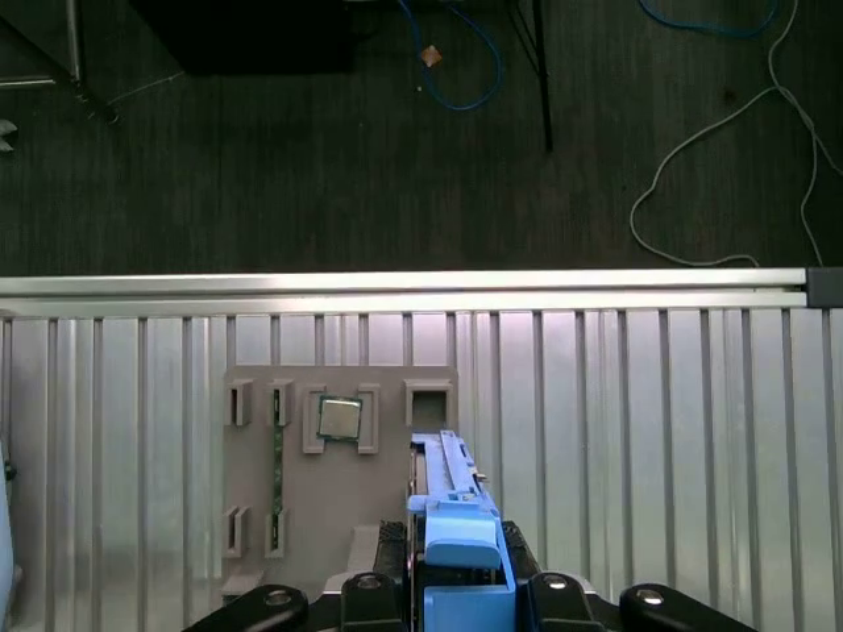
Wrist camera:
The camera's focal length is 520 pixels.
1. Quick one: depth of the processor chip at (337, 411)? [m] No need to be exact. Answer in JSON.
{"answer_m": 0.45}
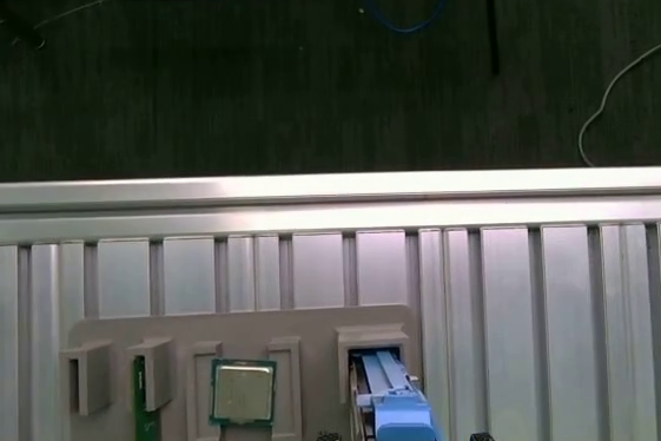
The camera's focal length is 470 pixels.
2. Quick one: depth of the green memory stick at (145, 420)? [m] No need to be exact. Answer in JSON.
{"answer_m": 0.25}
